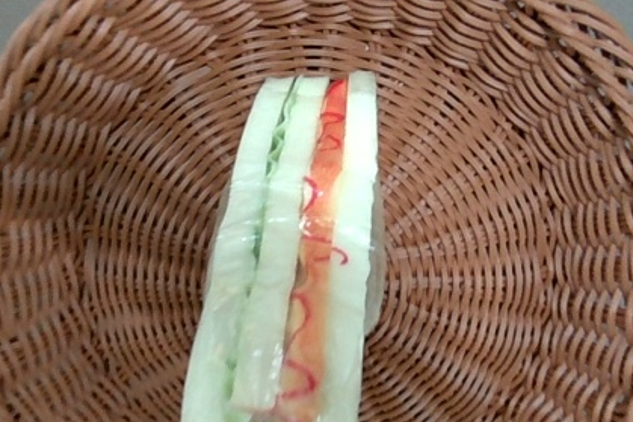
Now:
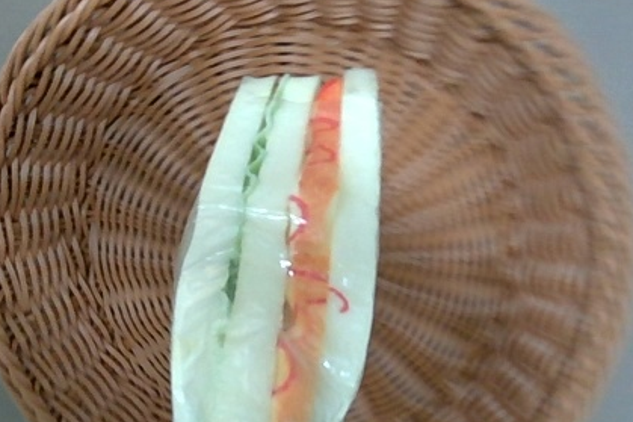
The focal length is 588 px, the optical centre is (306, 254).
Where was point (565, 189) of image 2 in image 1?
[621, 212]
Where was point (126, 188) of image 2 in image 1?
[130, 200]
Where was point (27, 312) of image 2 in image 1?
[13, 338]
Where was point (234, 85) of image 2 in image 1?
[256, 89]
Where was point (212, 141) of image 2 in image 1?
[229, 148]
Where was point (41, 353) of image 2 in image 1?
[27, 385]
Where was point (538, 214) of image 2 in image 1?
[585, 238]
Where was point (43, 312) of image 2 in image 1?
[30, 339]
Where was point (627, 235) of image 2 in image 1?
out of view
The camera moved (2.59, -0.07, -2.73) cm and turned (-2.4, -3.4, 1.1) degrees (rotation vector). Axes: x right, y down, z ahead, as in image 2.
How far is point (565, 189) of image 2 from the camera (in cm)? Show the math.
Same point in image 1: (621, 212)
Lens distortion: small
With the camera's turn undone = (621, 212) rotated by (2.4, 3.4, -1.1) degrees = (668, 179)
Parallax in x = 668 - 565 = 103 px
Pixels from centre = 668 - 306 = 362 px
Depth = (focal length * move right - pixels from centre * move ahead) / parallax = (588 * 2.59 - 362 * (-2.73)) / 103 = (1522.92 - (-988.26)) / 103 = 2511.18 / 103 = 24.4 cm
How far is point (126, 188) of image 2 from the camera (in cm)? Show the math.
Same point in image 1: (130, 200)
Lens distortion: small
With the camera's turn undone = (130, 200) rotated by (2.4, 3.4, -1.1) degrees = (165, 179)
Parallax in x = 165 - 126 = 39 px
Pixels from centre = 165 - 306 = -141 px
Depth = (focal length * move right - pixels from centre * move ahead) / parallax = (588 * 2.59 - (-141) * (-2.73)) / 39 = (1522.92 - 384.93) / 39 = 1137.99 / 39 = 29.2 cm
